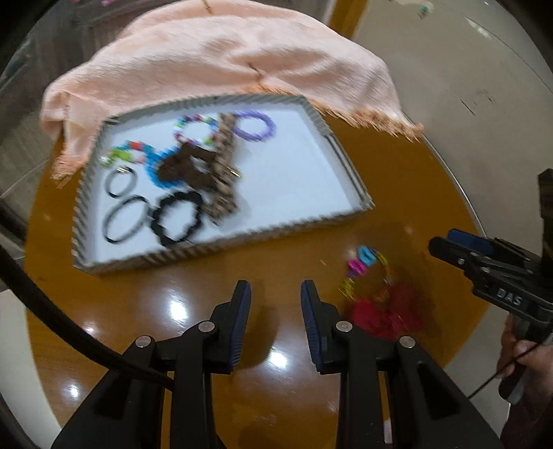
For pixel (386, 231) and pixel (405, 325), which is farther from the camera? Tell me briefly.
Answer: Pixel (386, 231), it's more distant.
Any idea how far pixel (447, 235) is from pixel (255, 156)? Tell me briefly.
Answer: Roughly 35.1 centimetres in a straight line.
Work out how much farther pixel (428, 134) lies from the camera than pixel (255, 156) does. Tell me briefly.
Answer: Looks like 14.8 centimetres.
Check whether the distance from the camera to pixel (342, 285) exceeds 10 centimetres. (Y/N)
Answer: Y
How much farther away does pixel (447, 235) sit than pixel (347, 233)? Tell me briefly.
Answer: Roughly 4.5 centimetres.
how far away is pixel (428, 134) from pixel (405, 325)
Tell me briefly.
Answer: Around 49.4 centimetres, point to point.
